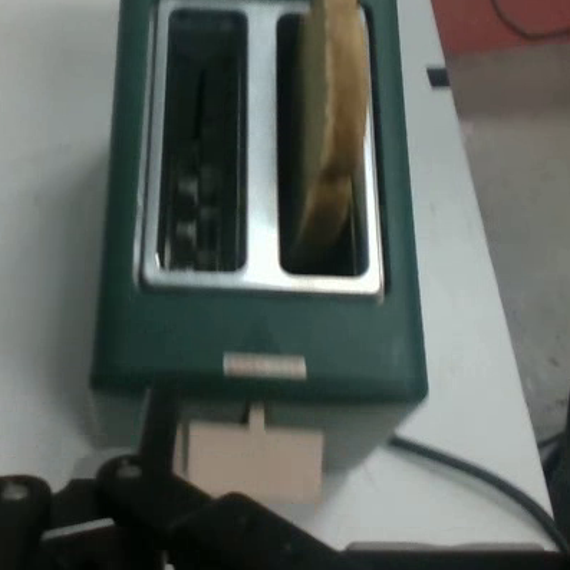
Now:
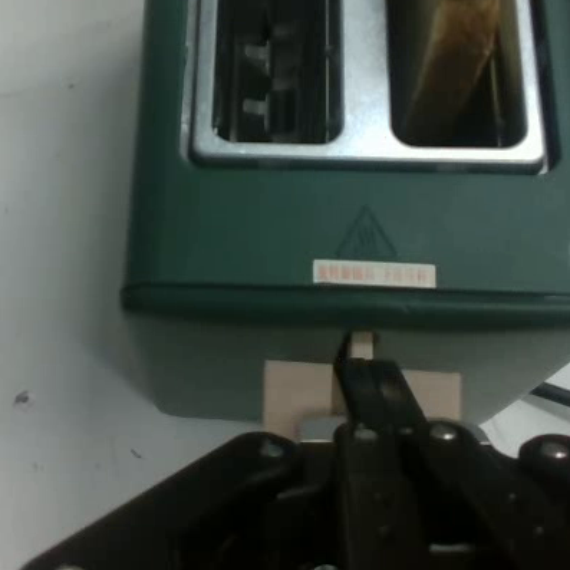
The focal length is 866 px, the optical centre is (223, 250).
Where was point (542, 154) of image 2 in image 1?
[379, 285]
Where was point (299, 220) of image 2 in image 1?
[215, 328]
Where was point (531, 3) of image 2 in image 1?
[376, 177]
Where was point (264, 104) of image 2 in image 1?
[193, 227]
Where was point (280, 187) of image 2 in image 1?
[203, 304]
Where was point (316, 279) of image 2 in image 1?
[226, 369]
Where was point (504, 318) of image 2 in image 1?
[351, 396]
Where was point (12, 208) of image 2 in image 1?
out of view
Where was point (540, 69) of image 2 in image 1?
[380, 224]
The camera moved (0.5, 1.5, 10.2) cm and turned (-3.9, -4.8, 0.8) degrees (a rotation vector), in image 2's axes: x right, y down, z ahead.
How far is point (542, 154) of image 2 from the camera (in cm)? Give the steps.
In image 1: (379, 285)
Lens distortion: small
Corrected for the turn = (379, 285) rotated by (3.9, 4.8, -0.8) degrees = (455, 223)
Shift in x = 455 - 542 = -87 px
Pixels from centre = 455 - 223 = 232 px
Depth = (focal length × move right - pixels from centre × move ahead) / shift = (866 × 0.5 - 232 × 10.2) / (-87) = (433 - 2366.4) / (-87) = -1933.4 / (-87) = 22.2 cm
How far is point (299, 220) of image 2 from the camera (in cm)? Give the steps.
In image 1: (215, 328)
Lens distortion: small
Corrected for the turn = (215, 328) rotated by (3.9, 4.8, -0.8) degrees = (288, 269)
Shift in y = 269 - 220 = 49 px
Pixels from centre = 269 - 250 = 19 px
Depth = (focal length × move down - pixels from centre × move ahead) / shift = (866 × 1.5 - 19 × 10.2) / 49 = (1299 - 193.8) / 49 = 1105.2 / 49 = 22.6 cm
